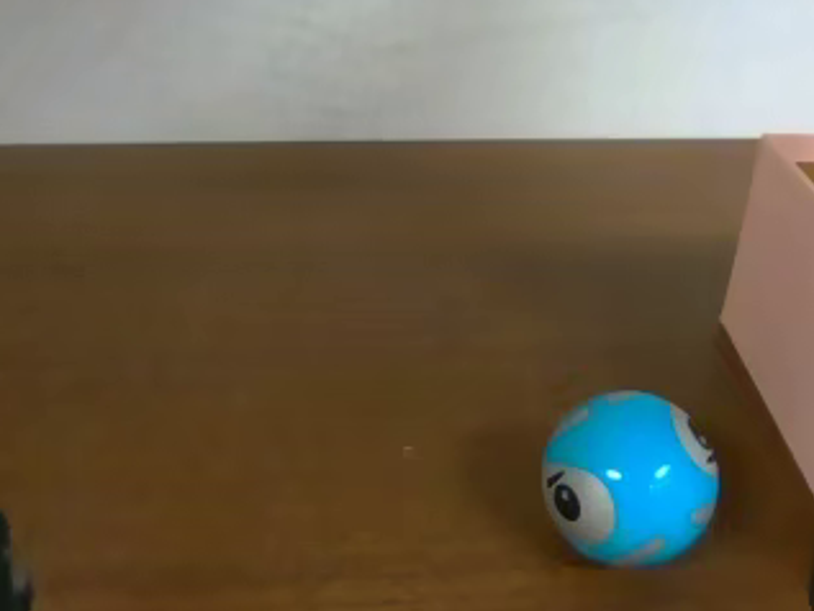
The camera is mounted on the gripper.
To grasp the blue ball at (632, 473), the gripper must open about 0.056 metres.
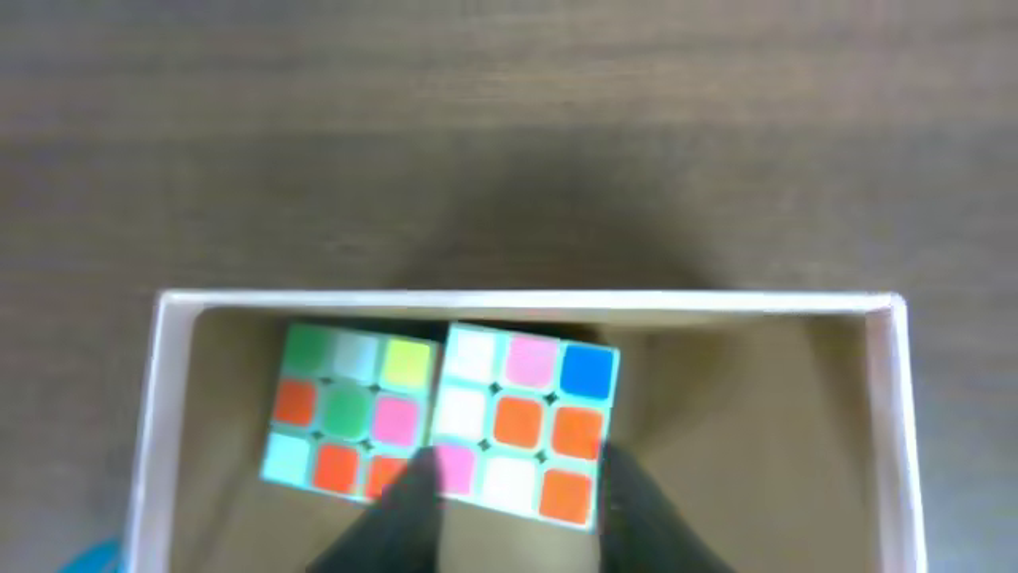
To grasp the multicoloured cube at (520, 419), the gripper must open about 0.054 metres.
